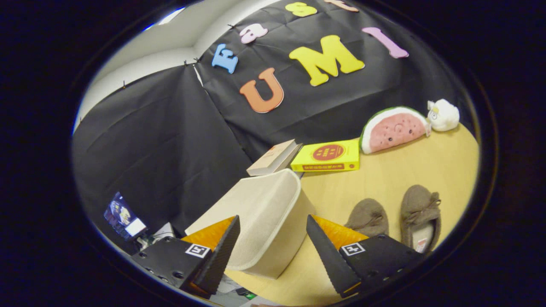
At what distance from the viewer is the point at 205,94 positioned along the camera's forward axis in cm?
106.6

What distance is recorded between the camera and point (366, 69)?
471 mm

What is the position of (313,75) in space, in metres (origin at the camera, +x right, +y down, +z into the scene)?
(0.212, -0.534, 0.645)

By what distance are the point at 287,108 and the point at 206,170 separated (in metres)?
0.77

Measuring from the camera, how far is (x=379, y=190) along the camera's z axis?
0.28 metres

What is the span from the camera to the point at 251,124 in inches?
39.66

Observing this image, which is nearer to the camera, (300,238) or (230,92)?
(300,238)

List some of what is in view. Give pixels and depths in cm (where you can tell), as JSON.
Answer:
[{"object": "tan book", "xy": [273, 158], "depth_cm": 60.9}, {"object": "storage box", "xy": [264, 221], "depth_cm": 18.4}, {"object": "yellow book", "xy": [328, 156], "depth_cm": 49.9}, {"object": "worktop", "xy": [384, 179], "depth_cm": 30.0}, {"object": "watermelon plush", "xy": [395, 129]}, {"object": "white plush", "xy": [443, 115]}]

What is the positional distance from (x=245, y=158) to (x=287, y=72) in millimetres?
824

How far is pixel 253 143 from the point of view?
1.09m

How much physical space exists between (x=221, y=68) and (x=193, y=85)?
0.37 m

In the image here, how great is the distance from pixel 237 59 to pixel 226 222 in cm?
119.6

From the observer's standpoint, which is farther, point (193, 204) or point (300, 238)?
point (193, 204)

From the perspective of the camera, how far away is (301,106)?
789mm

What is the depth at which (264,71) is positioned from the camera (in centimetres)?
76.1

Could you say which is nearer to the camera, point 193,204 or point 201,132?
point 193,204

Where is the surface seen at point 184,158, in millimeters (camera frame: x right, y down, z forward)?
(-694, 21, 857)

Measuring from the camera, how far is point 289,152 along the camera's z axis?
0.68 meters
